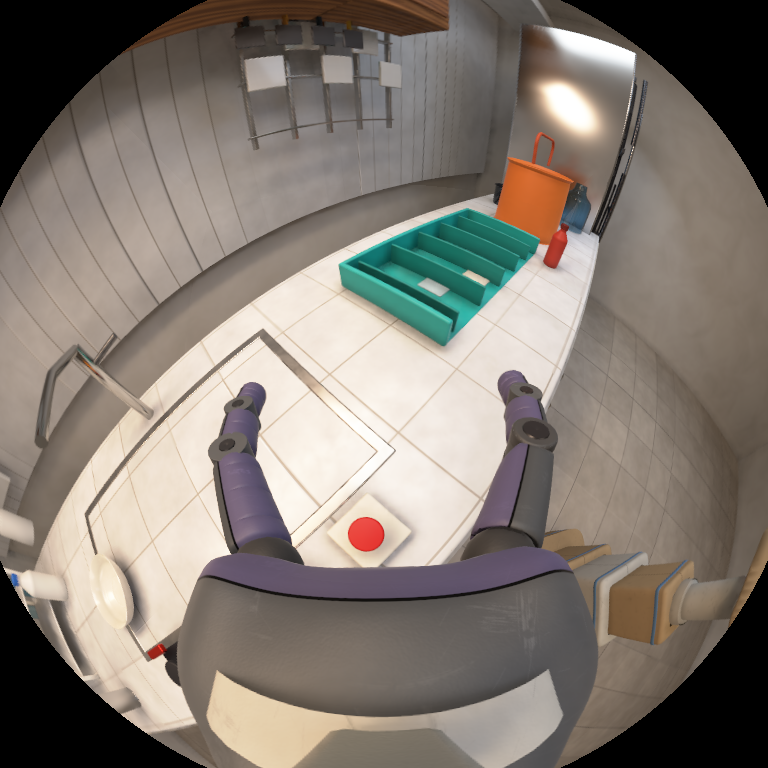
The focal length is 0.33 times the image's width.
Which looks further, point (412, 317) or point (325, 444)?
point (412, 317)

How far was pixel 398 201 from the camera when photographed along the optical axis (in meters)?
1.648

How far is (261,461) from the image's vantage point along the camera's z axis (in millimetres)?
401

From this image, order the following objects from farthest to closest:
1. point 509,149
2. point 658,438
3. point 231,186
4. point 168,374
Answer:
point 658,438 > point 509,149 > point 231,186 > point 168,374

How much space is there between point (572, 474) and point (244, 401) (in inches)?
67.33

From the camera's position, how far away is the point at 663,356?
64.45 inches

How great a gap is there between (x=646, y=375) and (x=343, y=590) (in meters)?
3.002

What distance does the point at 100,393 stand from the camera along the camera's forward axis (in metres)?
0.737

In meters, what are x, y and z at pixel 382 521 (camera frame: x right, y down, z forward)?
(-0.002, 0.201, 0.336)

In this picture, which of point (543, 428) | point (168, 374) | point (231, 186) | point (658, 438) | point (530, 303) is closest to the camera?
point (543, 428)

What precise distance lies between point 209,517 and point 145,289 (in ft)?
3.401

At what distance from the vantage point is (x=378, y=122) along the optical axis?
93.8 centimetres

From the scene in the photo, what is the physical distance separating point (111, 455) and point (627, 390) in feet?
9.920

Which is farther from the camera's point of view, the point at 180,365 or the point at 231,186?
the point at 231,186

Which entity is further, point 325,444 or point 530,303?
point 530,303

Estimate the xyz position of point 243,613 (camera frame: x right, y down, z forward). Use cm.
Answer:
(-2.2, 3.7, 2.4)

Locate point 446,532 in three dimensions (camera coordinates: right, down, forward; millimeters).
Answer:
(96, 228, 338)

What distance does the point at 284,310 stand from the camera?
605 millimetres

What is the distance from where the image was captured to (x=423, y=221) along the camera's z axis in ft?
2.931

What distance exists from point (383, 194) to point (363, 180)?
13.29 inches

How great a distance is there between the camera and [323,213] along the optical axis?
128.9 cm

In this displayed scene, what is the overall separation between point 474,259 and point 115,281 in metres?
1.363

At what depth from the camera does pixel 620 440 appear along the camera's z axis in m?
1.259
